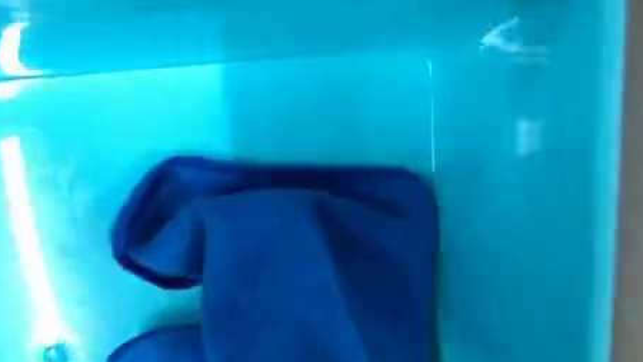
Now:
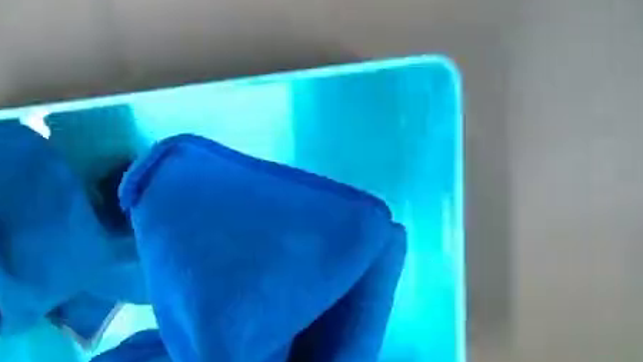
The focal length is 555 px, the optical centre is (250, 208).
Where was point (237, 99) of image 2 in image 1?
[132, 95]
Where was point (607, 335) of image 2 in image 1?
out of view
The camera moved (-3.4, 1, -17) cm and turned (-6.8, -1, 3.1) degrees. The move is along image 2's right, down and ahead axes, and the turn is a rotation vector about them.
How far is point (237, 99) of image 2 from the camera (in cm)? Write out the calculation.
In image 1: (132, 95)
Lens distortion: small
Corrected for the turn = (132, 95) rotated by (6.8, 1, -3.1) degrees = (131, 32)
Shift in x = 131 - 237 = -106 px
Pixels from centre = 131 - 250 = -119 px
Depth = (focal length * move right - pixels from centre * move ahead) / shift = (555 * (-3.4) - (-119) * (-17)) / (-106) = (-1887 - 2023) / (-106) = -3910 / (-106) = 36.9 cm
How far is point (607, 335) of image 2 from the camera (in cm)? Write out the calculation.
In image 1: out of view, so can't triangulate
Depth: about 40.0 cm
